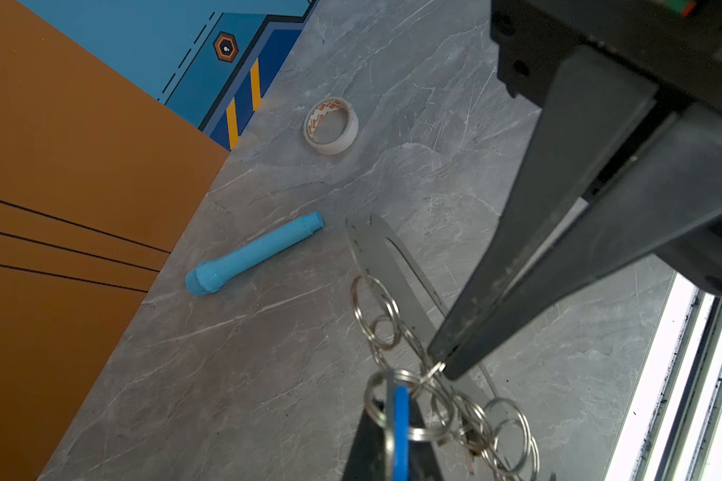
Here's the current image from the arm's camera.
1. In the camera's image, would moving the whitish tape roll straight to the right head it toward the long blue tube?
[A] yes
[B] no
[B]
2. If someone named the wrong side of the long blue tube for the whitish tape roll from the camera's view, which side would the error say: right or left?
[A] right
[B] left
[B]
